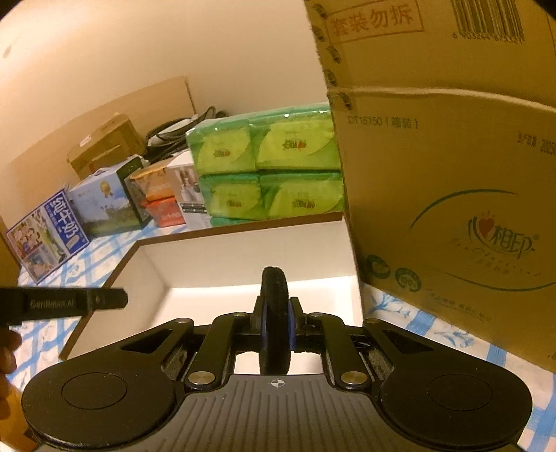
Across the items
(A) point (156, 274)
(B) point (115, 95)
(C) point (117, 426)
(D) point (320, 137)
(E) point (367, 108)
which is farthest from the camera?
(B) point (115, 95)

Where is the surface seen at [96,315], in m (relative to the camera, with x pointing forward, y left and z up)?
(0.289, 0.252, -0.106)

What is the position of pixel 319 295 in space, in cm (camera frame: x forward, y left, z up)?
(37.7, -6.3, -8.2)

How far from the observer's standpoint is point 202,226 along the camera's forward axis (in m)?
0.58

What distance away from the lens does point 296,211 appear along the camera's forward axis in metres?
0.38

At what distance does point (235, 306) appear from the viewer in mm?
396

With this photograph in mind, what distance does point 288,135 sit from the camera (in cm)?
32.7

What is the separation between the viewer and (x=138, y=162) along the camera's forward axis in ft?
2.33

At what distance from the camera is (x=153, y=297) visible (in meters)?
0.42

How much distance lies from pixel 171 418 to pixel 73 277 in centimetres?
80.4

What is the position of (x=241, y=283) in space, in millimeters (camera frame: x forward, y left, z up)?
(424, 59, -72)

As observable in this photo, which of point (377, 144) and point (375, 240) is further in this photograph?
point (375, 240)

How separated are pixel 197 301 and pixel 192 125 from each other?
3.841 ft

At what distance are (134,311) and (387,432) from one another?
0.42 meters

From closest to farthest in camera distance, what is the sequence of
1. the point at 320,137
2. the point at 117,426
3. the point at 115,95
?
the point at 117,426 < the point at 320,137 < the point at 115,95

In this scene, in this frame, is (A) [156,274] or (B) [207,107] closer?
(A) [156,274]

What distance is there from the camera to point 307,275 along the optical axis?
397 mm

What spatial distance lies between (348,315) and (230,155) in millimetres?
295

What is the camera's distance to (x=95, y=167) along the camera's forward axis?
1.05 metres

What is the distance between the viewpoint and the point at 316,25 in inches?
7.74

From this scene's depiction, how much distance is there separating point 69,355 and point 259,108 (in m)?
1.23

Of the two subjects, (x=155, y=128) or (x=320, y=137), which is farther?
(x=155, y=128)

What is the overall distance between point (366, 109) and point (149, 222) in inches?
28.82
